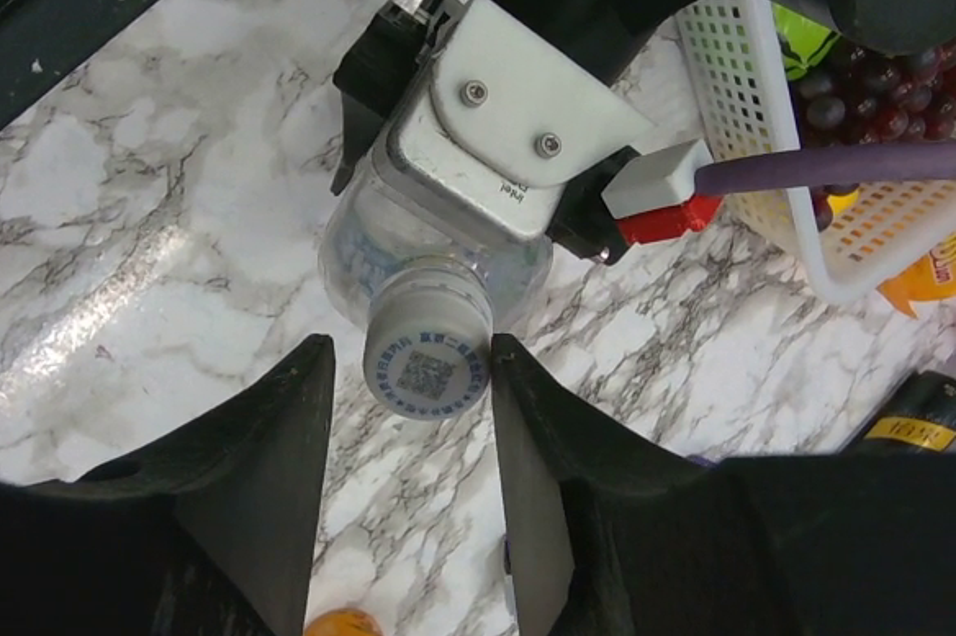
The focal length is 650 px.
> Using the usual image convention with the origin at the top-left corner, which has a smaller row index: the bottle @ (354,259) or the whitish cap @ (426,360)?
the bottle
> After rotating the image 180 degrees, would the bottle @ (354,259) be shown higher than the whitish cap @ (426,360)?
no
